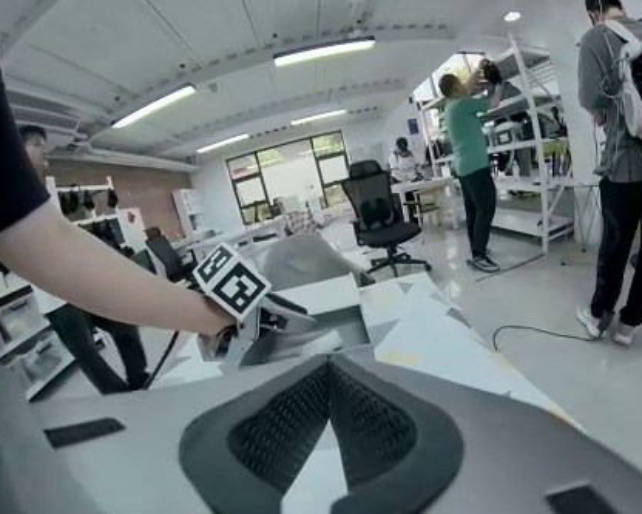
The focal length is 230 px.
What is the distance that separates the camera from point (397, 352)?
409 millimetres

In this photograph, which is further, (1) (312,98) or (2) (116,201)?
(1) (312,98)

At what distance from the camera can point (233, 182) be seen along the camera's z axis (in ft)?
15.22

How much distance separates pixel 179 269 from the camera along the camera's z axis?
118.89 inches

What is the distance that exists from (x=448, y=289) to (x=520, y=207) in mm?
2161

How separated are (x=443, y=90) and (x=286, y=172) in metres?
3.52

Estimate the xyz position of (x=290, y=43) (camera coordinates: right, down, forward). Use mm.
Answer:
(-403, -2647, 2244)

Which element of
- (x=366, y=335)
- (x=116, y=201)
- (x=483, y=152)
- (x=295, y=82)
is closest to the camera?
(x=366, y=335)

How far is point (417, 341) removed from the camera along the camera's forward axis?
0.42 metres

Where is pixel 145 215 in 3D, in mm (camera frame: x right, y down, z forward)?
(-3505, -781, 4009)

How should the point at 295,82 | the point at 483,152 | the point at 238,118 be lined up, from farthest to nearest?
the point at 238,118, the point at 295,82, the point at 483,152

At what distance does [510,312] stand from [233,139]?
5.22 m

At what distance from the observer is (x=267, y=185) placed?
15.195 ft

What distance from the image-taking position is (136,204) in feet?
12.52

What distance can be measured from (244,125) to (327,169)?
1930mm

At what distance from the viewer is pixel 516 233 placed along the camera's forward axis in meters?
2.22

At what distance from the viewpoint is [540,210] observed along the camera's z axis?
2.20 m

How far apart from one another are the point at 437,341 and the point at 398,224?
1936 millimetres

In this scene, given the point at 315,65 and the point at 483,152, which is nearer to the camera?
the point at 483,152

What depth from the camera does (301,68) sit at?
115.95 inches

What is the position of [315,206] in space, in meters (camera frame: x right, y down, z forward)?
(-0.115, -1.056, 4.746)

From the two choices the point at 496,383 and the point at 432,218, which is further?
the point at 432,218

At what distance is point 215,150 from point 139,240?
250.3 centimetres
